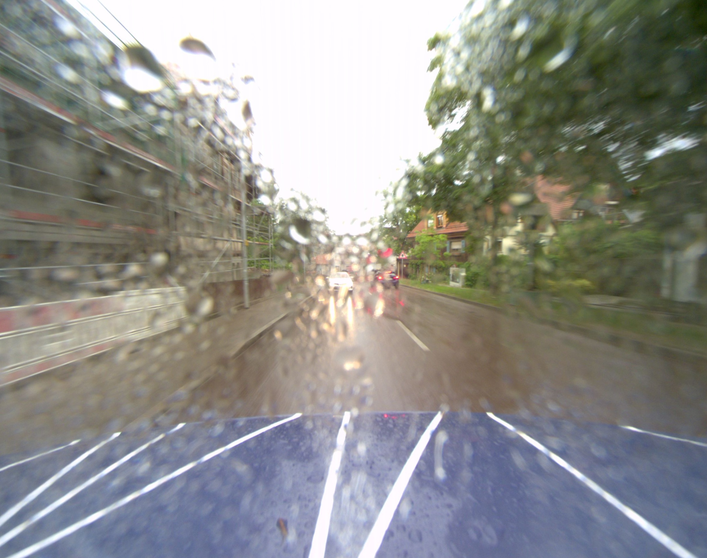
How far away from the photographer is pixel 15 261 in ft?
24.1

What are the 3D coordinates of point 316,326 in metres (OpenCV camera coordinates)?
(-1.14, 1.42, 8.30)

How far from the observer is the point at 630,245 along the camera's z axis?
1632 cm

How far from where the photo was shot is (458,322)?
805 centimetres

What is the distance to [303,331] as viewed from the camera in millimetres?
7576

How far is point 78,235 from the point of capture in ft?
25.4

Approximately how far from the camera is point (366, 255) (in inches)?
2192

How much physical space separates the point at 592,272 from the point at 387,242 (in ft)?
79.9

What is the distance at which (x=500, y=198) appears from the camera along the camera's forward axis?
10.8m

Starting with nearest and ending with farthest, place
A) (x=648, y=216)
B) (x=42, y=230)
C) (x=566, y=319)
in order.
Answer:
(x=42, y=230) < (x=566, y=319) < (x=648, y=216)

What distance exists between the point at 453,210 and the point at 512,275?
26.7 ft

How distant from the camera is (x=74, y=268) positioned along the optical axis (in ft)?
25.7

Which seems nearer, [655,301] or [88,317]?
[88,317]

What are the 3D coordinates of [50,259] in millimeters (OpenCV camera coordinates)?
(-8157, -514, 7281)

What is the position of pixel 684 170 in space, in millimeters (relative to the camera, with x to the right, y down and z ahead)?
(9527, -3115, 8084)

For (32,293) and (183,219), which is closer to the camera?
(32,293)

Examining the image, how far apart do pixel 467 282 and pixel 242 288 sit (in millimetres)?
17904

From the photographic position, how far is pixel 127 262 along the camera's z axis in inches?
384

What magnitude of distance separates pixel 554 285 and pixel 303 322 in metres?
13.6

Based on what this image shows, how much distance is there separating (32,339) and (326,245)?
32373 millimetres

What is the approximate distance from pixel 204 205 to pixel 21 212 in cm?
639

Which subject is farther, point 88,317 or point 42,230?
point 42,230

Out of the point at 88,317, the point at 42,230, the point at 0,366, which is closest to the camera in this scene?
the point at 88,317
